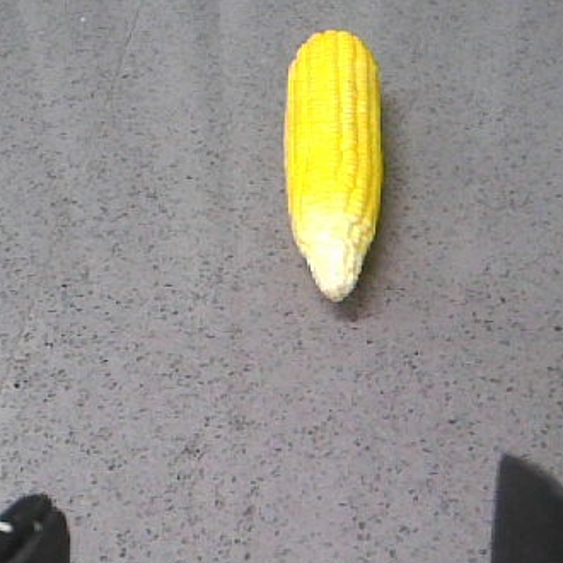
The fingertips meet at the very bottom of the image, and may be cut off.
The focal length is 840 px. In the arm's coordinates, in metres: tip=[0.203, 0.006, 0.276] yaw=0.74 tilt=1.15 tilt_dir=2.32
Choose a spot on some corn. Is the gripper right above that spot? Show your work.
Corn: pixel (333, 87)
Spot straight below the gripper: below the image
Offset right in the image ≈ 0.025 m
Offset up in the image ≈ 0.320 m
Image right, in the arm's axes = (cos(yaw), sin(yaw)) = (cos(0.74), sin(0.74)) = (0.738, 0.674)
Image up, in the arm's axes = (-sin(yaw), cos(yaw)) = (-0.674, 0.738)
Move = offset right × image right + offset up × image up = 0.025 × (0.738, 0.674) + 0.320 × (-0.674, 0.738) = (-0.197, 0.253) m
New position = tip + move = (0.203, 0.006) + (-0.197, 0.253) = (0.006, 0.259) m
Length of the move = √((-0.197)² + 0.253²) = 0.321 m
Lined up (within 0.02 m)? 0.321 ≥ 0.02, so no
